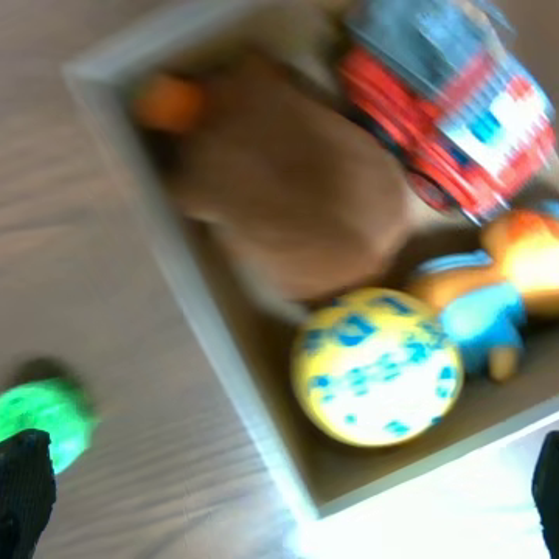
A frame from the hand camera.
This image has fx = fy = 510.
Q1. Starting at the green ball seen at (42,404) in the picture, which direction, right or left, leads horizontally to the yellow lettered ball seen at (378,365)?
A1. Right.

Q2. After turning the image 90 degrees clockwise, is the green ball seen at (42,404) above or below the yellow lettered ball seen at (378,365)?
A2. Above.

